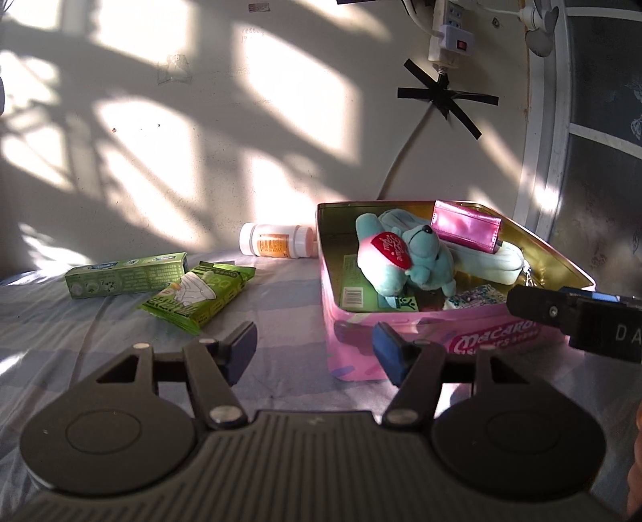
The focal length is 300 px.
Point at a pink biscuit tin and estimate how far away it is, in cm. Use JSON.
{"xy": [474, 341], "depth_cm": 22.2}
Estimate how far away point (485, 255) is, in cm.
33.8
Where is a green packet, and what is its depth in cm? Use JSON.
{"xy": [199, 292], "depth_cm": 31.9}
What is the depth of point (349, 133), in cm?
44.1
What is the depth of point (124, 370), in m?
0.075
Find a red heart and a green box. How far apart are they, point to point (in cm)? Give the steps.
Red heart: pixel (405, 257), depth ≈ 28.2 cm
Green box: pixel (126, 275), depth ≈ 35.0 cm
Gap in the image plane ≈ 34.4 cm
Depth gap = 35.0 − 28.2 = 6.8 cm
Straight-line distance = √(gap in the image plane² + depth gap²) = √(34.4² + 6.8²) = 35.1 cm
